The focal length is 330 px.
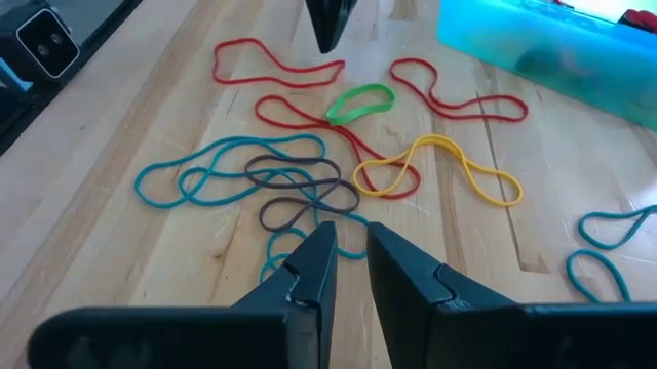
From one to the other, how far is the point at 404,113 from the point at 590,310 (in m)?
0.25

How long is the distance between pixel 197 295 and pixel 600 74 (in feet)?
1.11

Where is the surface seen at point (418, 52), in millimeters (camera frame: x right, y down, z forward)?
(90, -128, 328)

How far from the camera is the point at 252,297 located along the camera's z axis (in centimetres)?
6.1

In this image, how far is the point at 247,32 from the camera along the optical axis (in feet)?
1.14

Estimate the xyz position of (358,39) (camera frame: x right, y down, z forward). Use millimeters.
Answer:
(33, -147, 342)

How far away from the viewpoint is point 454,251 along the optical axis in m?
0.20

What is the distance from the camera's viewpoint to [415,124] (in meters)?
0.27

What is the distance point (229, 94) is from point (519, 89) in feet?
0.84

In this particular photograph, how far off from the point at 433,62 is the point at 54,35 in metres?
0.33

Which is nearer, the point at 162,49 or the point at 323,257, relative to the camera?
the point at 323,257

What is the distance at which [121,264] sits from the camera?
0.20m

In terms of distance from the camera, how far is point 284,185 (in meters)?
0.22

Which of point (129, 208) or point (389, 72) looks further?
point (389, 72)

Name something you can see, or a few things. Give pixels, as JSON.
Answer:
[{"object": "green band", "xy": [360, 100]}, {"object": "yellow band", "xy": [437, 139]}]

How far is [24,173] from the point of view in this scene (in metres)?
0.23

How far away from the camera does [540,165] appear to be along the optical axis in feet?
0.80
